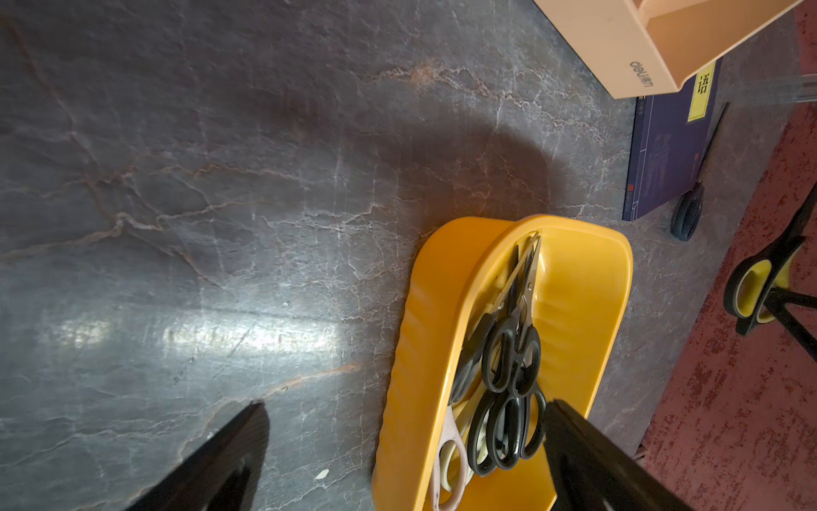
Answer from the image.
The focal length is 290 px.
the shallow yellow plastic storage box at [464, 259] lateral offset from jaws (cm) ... right: 2.8
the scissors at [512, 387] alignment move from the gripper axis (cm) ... right: 8.0; down: 9.3
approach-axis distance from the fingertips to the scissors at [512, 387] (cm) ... 8.7
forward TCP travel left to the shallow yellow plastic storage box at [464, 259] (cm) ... 6.2
